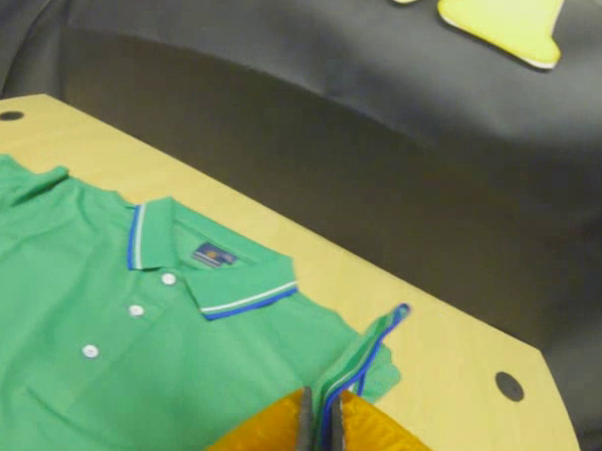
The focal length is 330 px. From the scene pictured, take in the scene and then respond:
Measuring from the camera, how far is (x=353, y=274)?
14.20 inches

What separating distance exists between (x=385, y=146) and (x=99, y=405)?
354mm

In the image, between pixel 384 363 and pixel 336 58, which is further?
pixel 336 58

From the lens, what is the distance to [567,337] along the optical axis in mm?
327

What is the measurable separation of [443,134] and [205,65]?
30.0cm

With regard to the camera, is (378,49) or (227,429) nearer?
(227,429)

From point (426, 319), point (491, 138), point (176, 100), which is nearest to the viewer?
point (491, 138)

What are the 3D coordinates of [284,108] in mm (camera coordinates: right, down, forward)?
(-21, -152, 347)

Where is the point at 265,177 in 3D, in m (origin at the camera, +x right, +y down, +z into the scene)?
(-0.045, -0.069, 0.400)

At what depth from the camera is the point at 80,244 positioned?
21.7 cm

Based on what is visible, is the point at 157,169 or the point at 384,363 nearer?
the point at 384,363

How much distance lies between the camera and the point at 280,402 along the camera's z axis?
0.120 metres

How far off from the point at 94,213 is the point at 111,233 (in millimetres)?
38

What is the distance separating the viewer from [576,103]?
0.226 m

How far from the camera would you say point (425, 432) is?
18.3 centimetres

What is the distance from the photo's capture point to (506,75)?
0.823ft

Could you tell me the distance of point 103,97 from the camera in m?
0.419

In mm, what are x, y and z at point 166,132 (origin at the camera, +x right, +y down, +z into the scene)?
(-193, -154, 413)

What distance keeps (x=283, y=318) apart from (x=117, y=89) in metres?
0.464

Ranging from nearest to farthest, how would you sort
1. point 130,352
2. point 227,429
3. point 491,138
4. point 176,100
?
point 227,429, point 130,352, point 491,138, point 176,100

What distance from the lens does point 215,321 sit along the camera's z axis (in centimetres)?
21.3

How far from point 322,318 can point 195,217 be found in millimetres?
169

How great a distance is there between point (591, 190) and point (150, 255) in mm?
453
